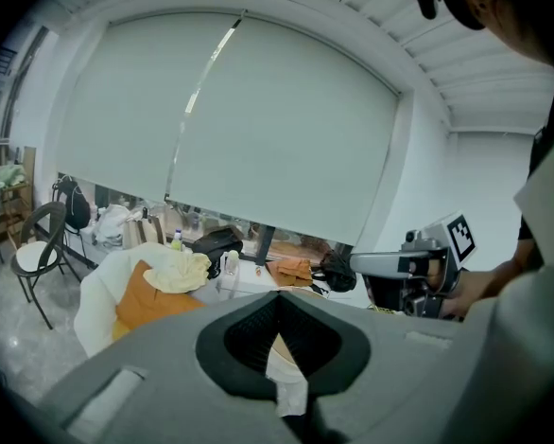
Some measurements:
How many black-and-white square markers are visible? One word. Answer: One
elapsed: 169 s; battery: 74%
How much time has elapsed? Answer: 169 seconds
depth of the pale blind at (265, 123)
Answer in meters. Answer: 0.911
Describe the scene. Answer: A wide-angle view shows a bright room with white walls and large window coverings pulled most of the way down. Below them are a white chair with an orange cushion and a cluttered row of bags, bottles and cloths. On the right, a person holds a gripper-like device with a black-and-white square marker on it.
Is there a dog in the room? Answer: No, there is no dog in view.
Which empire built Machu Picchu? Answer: The Inca Empire
